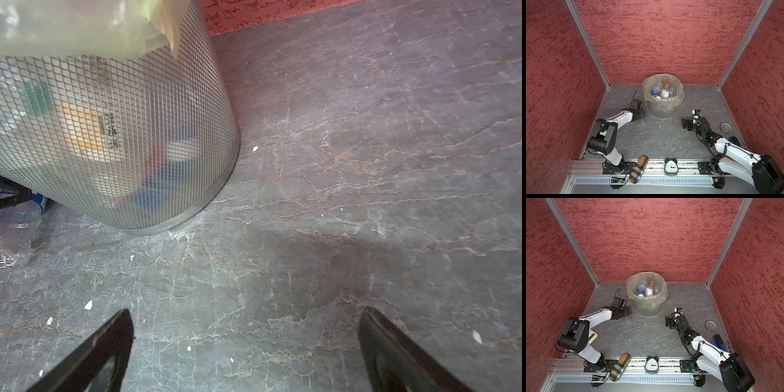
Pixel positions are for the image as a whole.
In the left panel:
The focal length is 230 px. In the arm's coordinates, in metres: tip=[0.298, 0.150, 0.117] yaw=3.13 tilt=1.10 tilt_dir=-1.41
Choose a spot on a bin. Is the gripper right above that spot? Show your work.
Bin: pixel (94, 132)
Spot straight below the gripper: (285, 340)
Gap right in the image ≈ -0.091 m
Gap up in the image ≈ 0.105 m
Image right, in the arm's axes = (cos(yaw), sin(yaw)) = (cos(3.13), sin(3.13)) = (-1.000, 0.012)
Image up, in the arm's axes = (-sin(yaw), cos(yaw)) = (-0.012, -1.000)
Move = gap right * image right + gap up * image up = -0.091 * (-1.000, 0.012) + 0.105 * (-0.012, -1.000) = (0.090, -0.106) m
Target = tip + move = (0.298, 0.150) + (0.090, -0.106) = (0.388, 0.044) m
Distance to move = sqrt(0.090^2 + (-0.106)^2) = 0.139 m
Lined up (within 0.02 m)? 0.139 >= 0.02, so no
